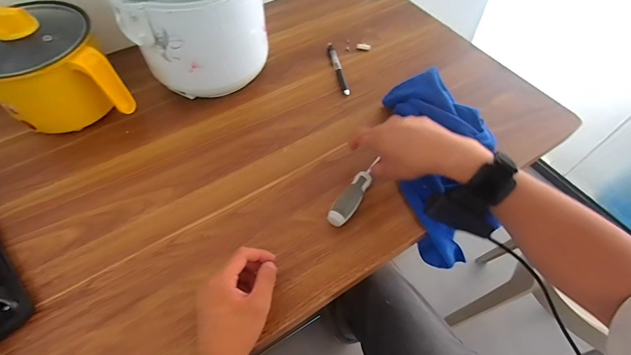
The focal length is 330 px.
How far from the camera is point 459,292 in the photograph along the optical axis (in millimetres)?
1071

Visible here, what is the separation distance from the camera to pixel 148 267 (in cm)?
41.5

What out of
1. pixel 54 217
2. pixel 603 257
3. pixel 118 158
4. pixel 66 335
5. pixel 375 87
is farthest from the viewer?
pixel 375 87

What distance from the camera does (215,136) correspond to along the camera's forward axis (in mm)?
536

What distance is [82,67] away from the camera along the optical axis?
45.1 centimetres

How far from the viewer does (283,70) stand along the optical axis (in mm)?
625

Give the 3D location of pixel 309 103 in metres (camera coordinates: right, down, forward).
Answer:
(-0.011, -0.127, 0.572)

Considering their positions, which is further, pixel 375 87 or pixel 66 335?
pixel 375 87

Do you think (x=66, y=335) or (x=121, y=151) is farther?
(x=121, y=151)

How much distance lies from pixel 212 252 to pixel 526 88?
0.612 m

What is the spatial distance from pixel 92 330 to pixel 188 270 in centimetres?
11.4

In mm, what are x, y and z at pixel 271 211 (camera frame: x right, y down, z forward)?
(-61, 48, 462)

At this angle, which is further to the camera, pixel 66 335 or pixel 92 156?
pixel 92 156

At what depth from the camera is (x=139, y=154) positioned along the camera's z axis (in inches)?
20.29

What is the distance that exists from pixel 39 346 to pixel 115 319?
0.267 ft

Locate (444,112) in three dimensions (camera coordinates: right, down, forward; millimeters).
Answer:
(177, -89, 456)

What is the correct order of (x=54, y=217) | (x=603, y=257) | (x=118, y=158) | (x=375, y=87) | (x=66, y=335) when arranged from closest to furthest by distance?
(x=603, y=257) → (x=66, y=335) → (x=54, y=217) → (x=118, y=158) → (x=375, y=87)

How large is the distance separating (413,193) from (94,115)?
49.9 centimetres

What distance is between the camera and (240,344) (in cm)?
32.5

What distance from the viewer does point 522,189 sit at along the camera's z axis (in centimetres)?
33.5

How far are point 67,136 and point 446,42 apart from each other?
739 millimetres

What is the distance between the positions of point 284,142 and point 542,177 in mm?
1231

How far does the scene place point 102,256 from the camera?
0.423 m
